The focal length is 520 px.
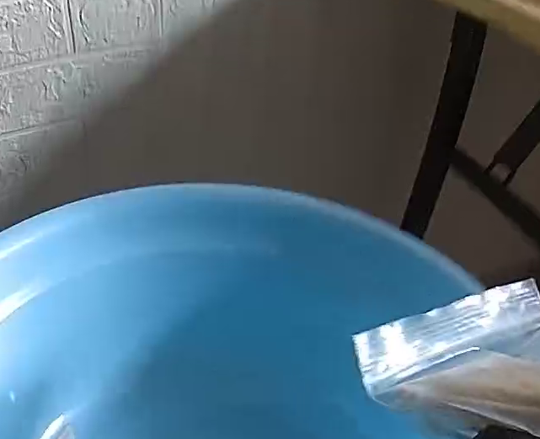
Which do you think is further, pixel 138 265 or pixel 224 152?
pixel 224 152

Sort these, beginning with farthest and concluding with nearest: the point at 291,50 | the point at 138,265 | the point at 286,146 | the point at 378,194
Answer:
the point at 378,194 → the point at 286,146 → the point at 291,50 → the point at 138,265

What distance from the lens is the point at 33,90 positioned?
1.588ft

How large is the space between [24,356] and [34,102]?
38.2 centimetres

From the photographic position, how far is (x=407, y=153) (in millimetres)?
802

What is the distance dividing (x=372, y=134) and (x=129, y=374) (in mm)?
602

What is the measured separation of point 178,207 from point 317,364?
0.320ft

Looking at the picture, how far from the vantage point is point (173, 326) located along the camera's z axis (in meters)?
0.234

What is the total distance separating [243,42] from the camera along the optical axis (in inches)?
22.73

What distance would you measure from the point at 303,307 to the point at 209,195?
0.221ft

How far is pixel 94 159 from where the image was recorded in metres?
0.563

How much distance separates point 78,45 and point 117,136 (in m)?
0.118

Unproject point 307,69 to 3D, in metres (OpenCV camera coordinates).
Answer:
(0.055, -0.190, 0.638)

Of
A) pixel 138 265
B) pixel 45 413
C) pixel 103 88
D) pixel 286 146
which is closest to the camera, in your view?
pixel 45 413

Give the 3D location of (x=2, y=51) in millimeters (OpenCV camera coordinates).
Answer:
(-243, -181, 446)

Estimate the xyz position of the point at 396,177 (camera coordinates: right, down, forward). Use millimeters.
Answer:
(205, -75, 821)

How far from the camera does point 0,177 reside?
51.2 cm

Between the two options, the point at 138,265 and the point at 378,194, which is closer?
the point at 138,265

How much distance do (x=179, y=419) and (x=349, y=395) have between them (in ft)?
0.269

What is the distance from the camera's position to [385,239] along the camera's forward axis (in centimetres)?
23.1

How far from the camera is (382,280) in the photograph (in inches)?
9.05

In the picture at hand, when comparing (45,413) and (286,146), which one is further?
(286,146)

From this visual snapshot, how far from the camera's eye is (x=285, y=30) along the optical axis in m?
0.593
